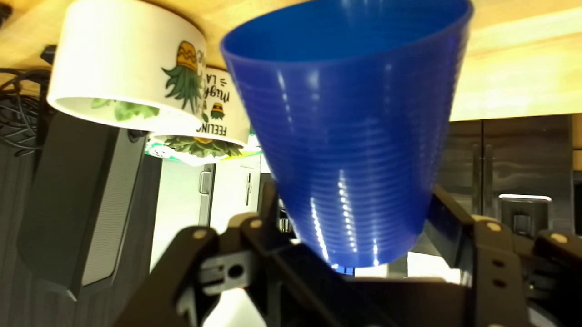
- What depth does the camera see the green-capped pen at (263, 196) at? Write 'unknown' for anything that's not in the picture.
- unknown
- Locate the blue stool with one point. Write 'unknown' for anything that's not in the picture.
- unknown
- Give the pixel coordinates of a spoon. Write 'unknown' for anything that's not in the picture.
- unknown
